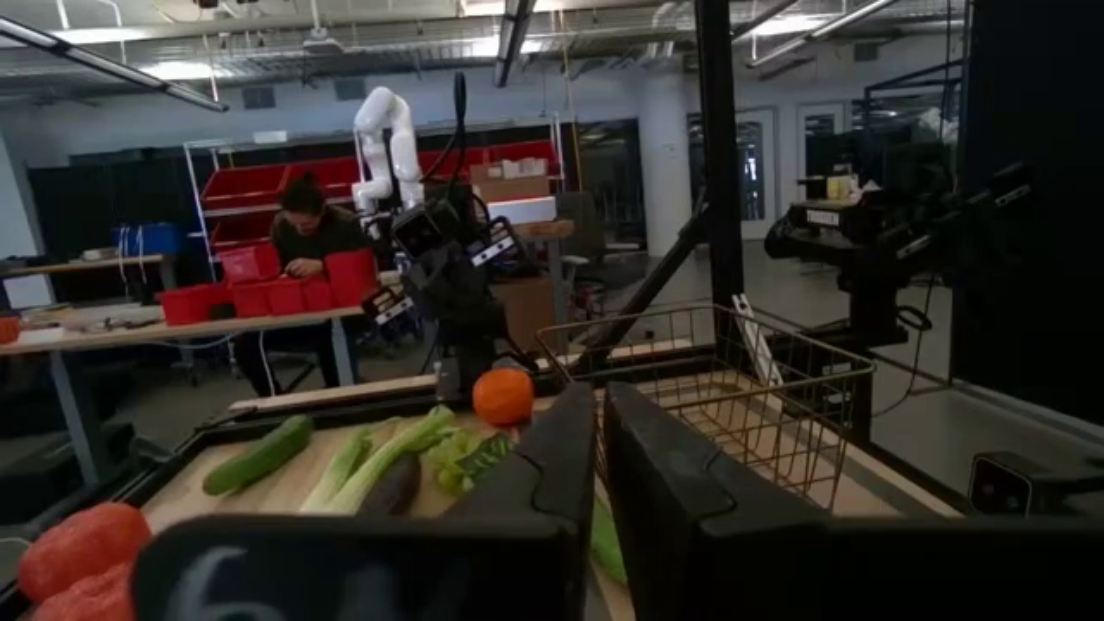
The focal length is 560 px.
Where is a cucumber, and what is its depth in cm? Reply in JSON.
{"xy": [285, 440], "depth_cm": 65.4}
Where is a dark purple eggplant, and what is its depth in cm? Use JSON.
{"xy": [388, 499], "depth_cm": 48.9}
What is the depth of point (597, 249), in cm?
382.0
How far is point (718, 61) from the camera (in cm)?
72.8
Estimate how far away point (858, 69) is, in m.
5.406
